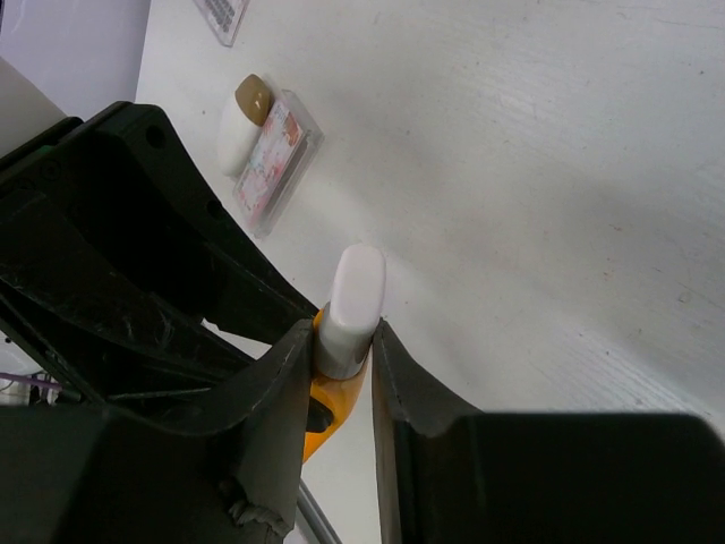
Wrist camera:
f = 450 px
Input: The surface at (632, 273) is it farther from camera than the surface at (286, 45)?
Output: Nope
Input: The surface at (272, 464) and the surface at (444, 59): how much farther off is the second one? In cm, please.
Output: 18.4 centimeters
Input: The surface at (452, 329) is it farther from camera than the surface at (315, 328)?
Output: Yep
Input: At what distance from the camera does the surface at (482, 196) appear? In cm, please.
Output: 24.9 centimeters
